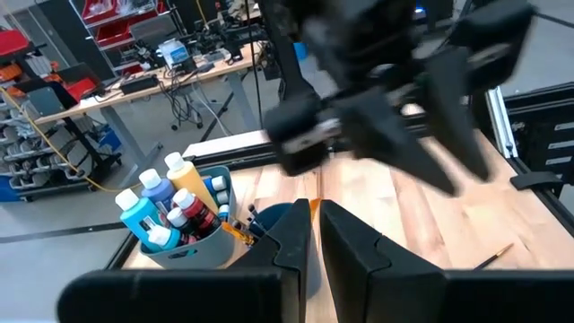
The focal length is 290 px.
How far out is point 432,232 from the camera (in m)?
0.432

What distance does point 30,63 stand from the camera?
225.1 centimetres

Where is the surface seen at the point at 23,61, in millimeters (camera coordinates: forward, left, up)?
(2210, 2042, 789)

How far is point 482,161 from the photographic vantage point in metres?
0.158

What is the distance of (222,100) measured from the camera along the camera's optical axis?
3.545 m

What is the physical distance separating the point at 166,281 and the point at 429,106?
0.670ft

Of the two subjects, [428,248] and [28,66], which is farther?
[28,66]

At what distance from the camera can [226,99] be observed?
11.730ft

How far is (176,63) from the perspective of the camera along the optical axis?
6.756ft

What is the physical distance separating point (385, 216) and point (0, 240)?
3.314 meters

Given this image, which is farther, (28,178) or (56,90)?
(28,178)

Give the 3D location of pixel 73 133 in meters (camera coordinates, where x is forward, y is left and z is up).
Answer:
(2.615, 1.961, 0.281)

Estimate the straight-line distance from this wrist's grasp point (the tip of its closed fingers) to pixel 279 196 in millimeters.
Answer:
492

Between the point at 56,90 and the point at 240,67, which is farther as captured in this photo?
the point at 56,90

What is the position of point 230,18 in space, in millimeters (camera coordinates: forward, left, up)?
(2190, 450, 1105)

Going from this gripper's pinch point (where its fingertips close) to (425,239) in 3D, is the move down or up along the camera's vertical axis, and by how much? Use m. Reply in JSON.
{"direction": "down", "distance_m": 0.092}

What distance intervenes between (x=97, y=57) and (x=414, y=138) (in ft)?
18.369

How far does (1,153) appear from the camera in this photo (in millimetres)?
2563

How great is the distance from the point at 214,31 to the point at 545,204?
77.58 inches

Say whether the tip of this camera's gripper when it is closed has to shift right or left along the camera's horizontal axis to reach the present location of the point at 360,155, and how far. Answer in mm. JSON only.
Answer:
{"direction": "right", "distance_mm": 42}

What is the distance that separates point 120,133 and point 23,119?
0.671 metres

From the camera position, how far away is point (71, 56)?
177.47 inches

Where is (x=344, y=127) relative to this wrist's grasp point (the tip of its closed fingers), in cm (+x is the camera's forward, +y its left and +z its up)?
(8.4, -2.7, 4.3)

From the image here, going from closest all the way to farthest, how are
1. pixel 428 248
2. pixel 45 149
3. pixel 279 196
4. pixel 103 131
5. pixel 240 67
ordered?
pixel 428 248 → pixel 279 196 → pixel 240 67 → pixel 45 149 → pixel 103 131

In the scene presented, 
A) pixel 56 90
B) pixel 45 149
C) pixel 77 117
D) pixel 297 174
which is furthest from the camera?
pixel 77 117

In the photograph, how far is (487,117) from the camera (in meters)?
0.562

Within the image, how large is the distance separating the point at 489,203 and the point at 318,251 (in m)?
0.276
